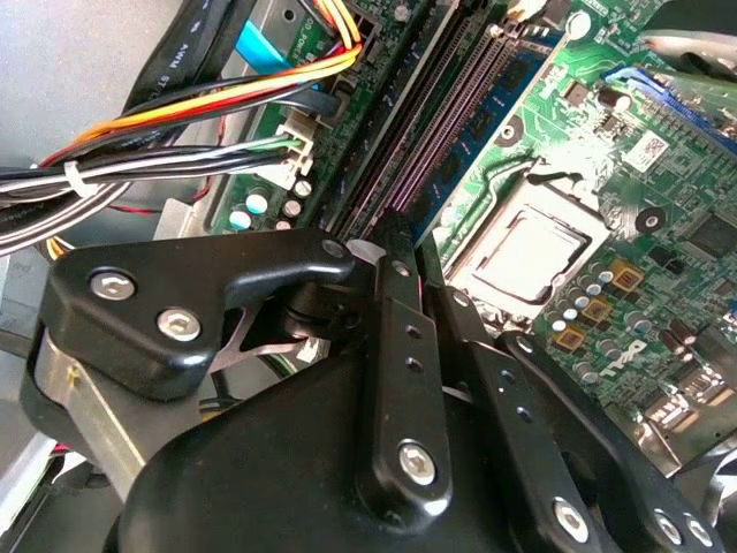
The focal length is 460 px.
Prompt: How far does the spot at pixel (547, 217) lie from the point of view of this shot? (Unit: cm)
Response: 17.9

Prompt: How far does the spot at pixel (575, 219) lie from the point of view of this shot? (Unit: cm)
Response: 17.9

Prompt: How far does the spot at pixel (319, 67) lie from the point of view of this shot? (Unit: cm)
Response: 11.7

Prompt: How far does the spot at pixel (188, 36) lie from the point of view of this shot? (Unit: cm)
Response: 9.9

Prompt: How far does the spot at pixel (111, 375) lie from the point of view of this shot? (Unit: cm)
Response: 7.1

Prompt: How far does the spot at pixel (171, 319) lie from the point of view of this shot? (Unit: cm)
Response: 7.3

